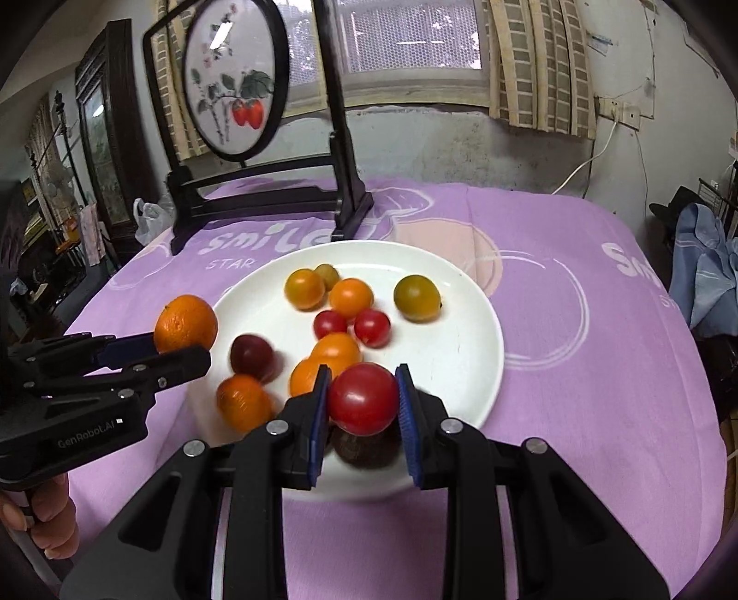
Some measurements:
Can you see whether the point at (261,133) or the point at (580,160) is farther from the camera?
the point at (580,160)
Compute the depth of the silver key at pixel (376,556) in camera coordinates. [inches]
not found
